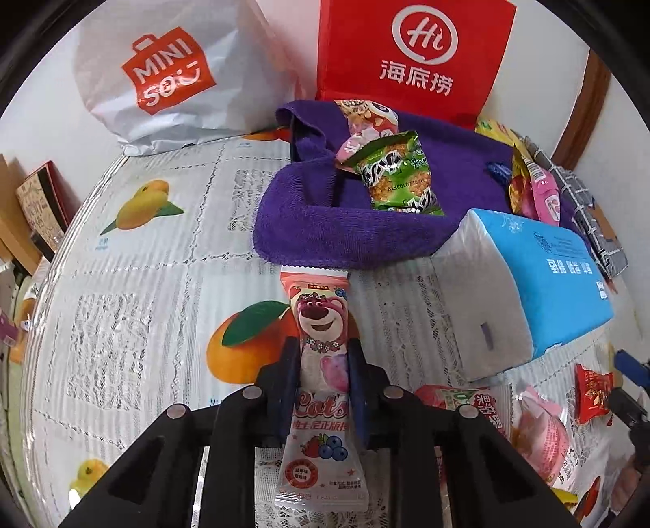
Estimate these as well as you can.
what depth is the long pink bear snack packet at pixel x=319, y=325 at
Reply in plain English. The camera's distance to the long pink bear snack packet at pixel x=319, y=325 comes out to 111 mm.
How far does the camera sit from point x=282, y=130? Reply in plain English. The camera depth at point x=282, y=130 is 253 mm.
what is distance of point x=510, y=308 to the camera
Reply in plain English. The distance between the lens and point x=510, y=308 is 91 mm.
